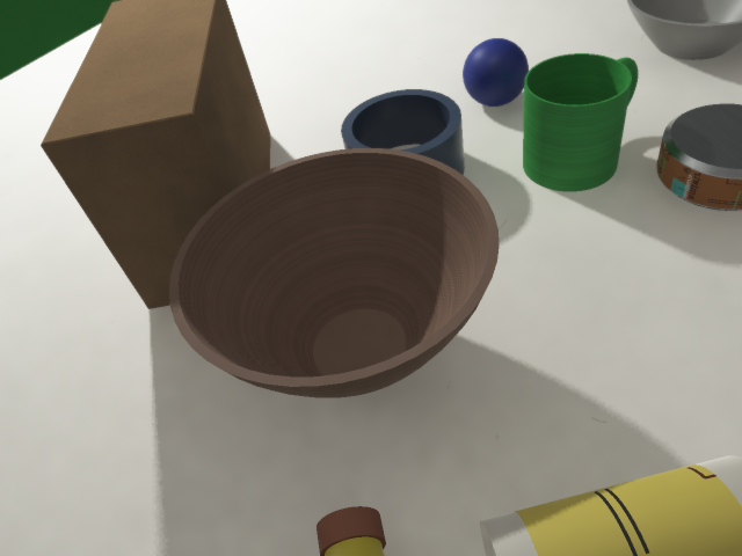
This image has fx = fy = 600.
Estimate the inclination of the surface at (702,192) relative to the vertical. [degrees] around 0°
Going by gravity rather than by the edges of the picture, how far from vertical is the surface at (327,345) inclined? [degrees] around 90°
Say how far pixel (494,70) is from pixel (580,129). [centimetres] around 12.3 centimeters
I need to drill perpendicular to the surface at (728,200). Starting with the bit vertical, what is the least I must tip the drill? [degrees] around 90°
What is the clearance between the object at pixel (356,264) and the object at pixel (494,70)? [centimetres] around 18.3 centimeters
